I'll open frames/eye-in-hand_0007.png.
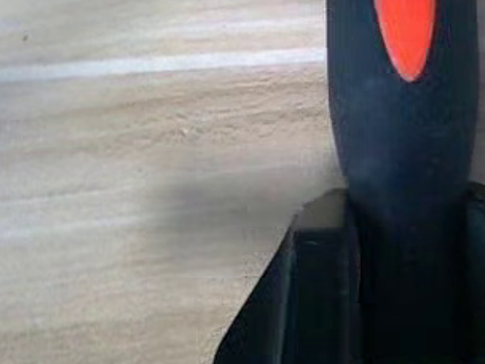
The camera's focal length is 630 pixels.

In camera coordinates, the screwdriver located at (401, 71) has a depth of 0.085 meters.
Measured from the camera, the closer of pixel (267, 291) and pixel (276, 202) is pixel (267, 291).
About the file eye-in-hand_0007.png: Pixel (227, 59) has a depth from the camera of 0.118 meters.
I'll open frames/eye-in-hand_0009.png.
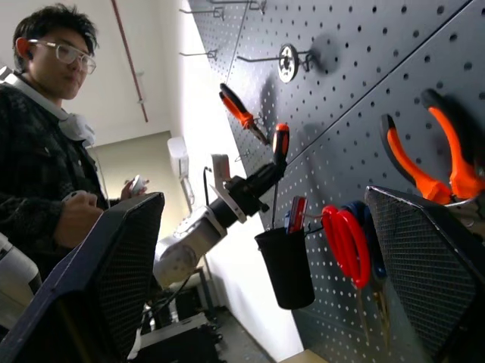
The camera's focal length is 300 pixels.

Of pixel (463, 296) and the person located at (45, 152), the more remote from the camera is the person located at (45, 152).
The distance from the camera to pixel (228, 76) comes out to 0.718 meters.
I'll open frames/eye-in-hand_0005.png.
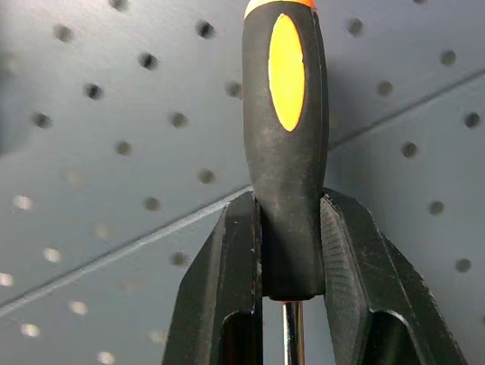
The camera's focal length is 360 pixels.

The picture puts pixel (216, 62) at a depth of 0.152 meters.
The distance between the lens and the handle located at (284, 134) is 0.087 meters.
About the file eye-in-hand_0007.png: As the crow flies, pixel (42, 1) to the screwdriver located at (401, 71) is 0.079 meters.
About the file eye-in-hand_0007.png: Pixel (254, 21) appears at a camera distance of 0.118 meters.
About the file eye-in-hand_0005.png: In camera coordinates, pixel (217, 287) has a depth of 0.065 meters.
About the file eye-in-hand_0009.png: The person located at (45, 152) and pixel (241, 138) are 0.536 meters apart.
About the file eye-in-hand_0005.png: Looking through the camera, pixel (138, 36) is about 0.152 meters away.
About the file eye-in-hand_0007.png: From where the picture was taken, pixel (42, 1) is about 0.131 meters away.
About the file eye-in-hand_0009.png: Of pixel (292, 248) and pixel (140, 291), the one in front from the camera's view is pixel (140, 291).
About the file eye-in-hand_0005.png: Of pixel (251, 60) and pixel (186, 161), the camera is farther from pixel (186, 161).
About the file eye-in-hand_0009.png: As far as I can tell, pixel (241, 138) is 0.745 meters from the camera.
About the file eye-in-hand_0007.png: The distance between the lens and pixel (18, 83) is 0.128 meters.
